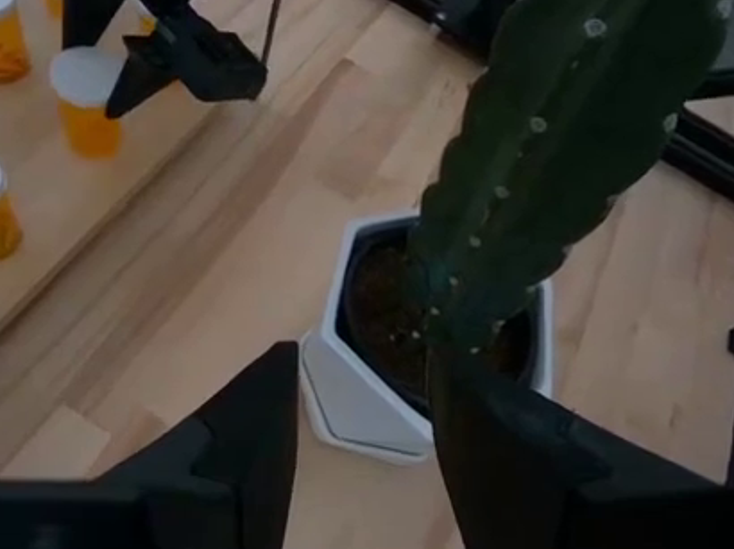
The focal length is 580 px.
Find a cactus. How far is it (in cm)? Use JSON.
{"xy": [611, 34], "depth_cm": 15.6}
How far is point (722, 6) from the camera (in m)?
0.150
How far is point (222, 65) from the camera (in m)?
0.304
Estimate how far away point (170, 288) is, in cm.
43.6
